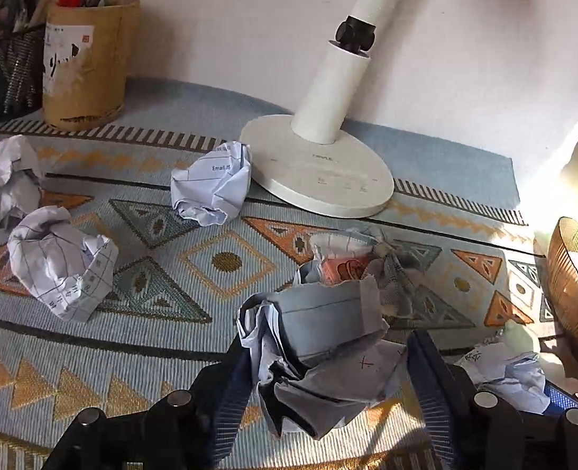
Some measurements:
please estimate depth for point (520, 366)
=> Around 125 mm
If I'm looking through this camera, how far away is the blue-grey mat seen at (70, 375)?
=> Around 121 mm
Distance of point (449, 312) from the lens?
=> Around 226 mm
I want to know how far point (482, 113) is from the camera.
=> Around 377 mm
